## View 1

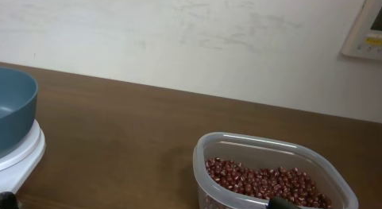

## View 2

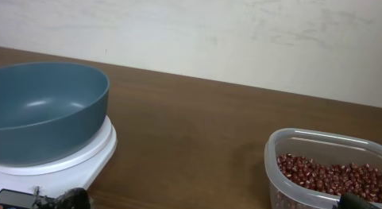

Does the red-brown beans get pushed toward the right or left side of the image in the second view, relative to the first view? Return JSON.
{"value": "right"}
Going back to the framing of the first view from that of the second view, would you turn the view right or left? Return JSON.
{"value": "right"}
